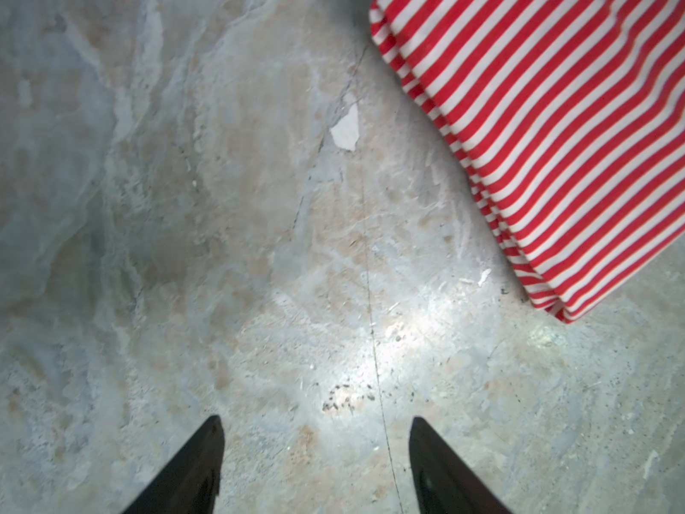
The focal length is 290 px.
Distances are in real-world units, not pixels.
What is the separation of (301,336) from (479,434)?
13.6 cm

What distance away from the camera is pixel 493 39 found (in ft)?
0.44

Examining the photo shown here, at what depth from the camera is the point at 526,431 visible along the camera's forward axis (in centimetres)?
20.6

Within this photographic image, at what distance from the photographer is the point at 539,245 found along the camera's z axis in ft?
0.53

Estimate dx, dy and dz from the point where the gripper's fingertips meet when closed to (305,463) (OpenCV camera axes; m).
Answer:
(-0.013, 0.064, 0.078)

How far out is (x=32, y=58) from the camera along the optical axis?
0.12 meters

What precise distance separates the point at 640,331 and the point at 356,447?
208mm

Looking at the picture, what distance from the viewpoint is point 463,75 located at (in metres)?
0.13

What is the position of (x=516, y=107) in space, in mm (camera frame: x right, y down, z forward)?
(80, -65, 144)

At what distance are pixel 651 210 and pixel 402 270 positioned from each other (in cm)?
12.7

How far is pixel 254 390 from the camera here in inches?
6.21

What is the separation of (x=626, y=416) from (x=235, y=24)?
0.34 meters

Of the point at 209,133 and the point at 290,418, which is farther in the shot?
the point at 290,418

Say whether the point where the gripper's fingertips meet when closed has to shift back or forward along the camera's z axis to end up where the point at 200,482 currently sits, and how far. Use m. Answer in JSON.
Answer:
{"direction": "back", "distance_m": 0.023}

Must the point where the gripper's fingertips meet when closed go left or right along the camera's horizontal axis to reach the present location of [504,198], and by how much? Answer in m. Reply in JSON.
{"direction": "right", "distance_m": 0.089}

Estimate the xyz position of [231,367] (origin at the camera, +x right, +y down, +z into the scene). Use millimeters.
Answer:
(-62, 57, 153)

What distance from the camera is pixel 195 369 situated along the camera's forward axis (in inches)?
5.85

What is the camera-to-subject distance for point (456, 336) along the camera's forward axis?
7.20 inches

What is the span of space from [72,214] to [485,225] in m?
0.22

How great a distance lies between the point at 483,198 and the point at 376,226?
0.06 m

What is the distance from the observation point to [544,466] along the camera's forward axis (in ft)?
0.70

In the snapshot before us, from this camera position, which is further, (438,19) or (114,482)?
(114,482)

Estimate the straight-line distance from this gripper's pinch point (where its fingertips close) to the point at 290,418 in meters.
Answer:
0.08

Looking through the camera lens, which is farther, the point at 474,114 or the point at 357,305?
the point at 357,305

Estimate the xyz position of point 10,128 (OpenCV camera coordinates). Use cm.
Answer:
(-14.7, -5.4, 11.6)
